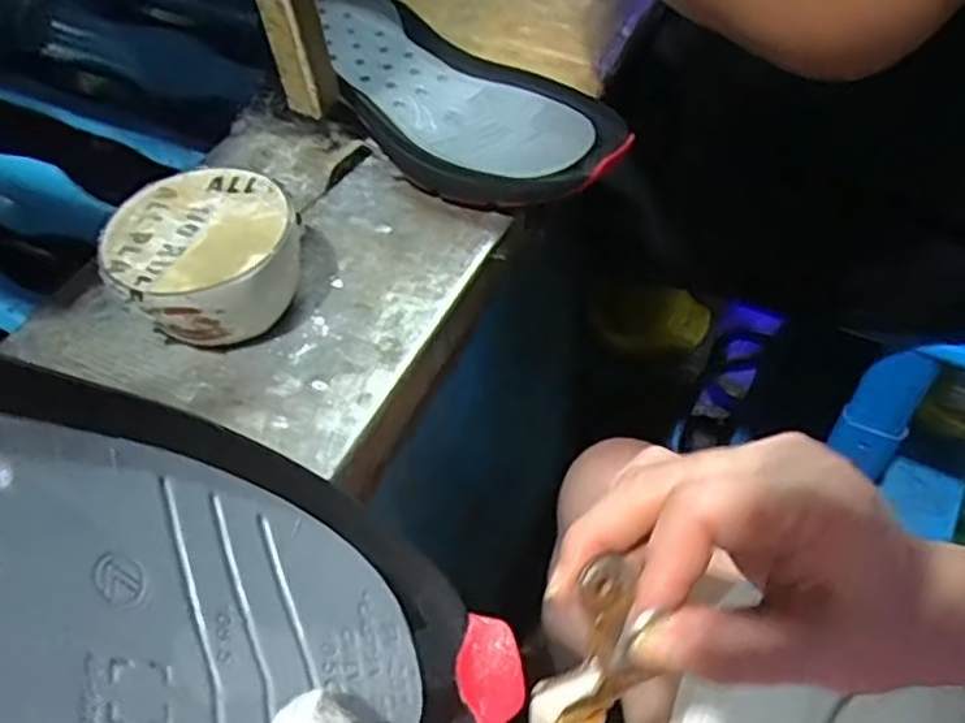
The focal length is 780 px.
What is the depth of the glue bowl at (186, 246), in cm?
46.7
